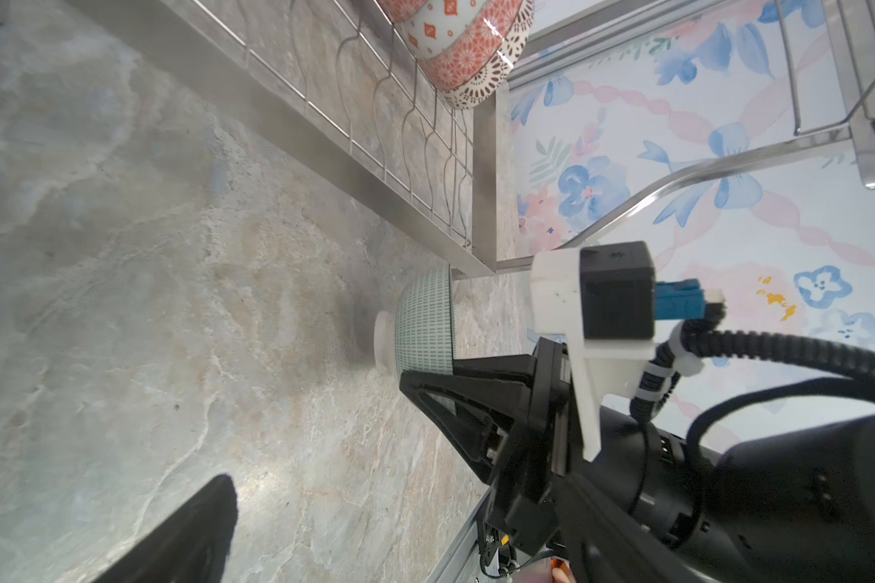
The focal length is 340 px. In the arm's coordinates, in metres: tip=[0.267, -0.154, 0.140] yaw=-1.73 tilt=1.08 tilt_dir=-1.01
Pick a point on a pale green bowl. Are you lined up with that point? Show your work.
Pale green bowl: pixel (425, 325)
Spot straight below the gripper: (182, 433)
Offset right in the picture ~ 0.105 m
Offset up in the picture ~ 0.053 m
Picture right, in the arm's axes = (cos(yaw), sin(yaw)) = (cos(-1.73), sin(-1.73)) = (-0.159, -0.987)
Picture up, in the arm's axes = (-sin(yaw), cos(yaw)) = (0.987, -0.159)
Move = offset right * picture right + offset up * picture up = 0.105 * (-0.159, -0.987) + 0.053 * (0.987, -0.159) = (0.036, -0.112) m
New position = tip + move = (0.267, -0.154) + (0.036, -0.112) = (0.303, -0.266) m
Length of the move = sqrt(0.036**2 + (-0.112)**2) = 0.118 m
Lined up (within 0.02 m)? 0.118 >= 0.02, so no
